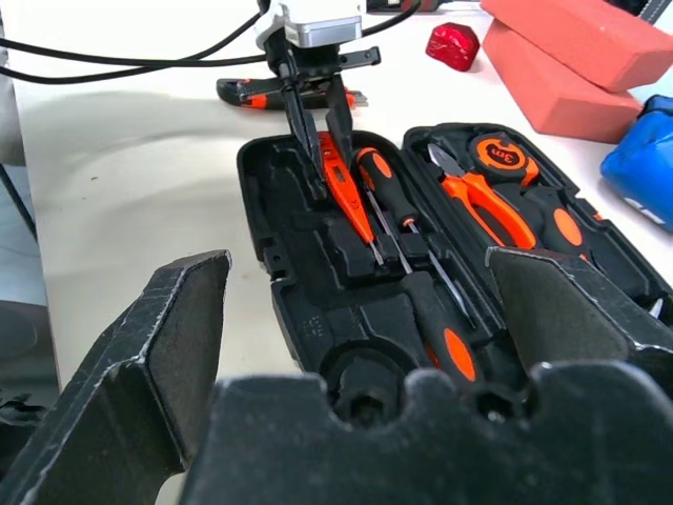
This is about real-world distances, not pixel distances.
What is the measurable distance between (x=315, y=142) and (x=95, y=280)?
0.172m

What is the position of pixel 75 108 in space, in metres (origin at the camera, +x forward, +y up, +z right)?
(0.340, 0.117, -0.213)

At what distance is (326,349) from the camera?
0.227 metres

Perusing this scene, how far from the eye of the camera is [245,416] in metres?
0.046

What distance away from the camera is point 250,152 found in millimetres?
306

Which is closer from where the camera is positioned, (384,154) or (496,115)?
(384,154)

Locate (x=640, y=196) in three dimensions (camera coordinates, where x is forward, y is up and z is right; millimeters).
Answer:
(358, 47, 267)

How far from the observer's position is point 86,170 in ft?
0.986

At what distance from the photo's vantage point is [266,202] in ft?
0.983

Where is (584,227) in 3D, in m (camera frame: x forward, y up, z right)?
(0.330, 0.018, 0.200)

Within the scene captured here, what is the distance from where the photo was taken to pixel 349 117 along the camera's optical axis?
1.049 feet

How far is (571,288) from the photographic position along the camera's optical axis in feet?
0.223

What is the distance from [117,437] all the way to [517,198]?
1.120 feet

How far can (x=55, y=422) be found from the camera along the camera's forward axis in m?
0.052

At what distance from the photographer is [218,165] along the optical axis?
1.070 feet

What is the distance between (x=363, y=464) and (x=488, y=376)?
0.222m

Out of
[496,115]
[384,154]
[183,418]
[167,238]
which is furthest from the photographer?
[496,115]

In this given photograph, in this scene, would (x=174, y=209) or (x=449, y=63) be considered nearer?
(x=174, y=209)

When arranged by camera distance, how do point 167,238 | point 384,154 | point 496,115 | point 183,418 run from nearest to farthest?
point 183,418, point 167,238, point 384,154, point 496,115

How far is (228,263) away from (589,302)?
0.077 meters

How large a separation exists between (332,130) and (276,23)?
84 millimetres

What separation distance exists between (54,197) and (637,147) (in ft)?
1.508

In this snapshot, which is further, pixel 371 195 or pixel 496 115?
pixel 496 115
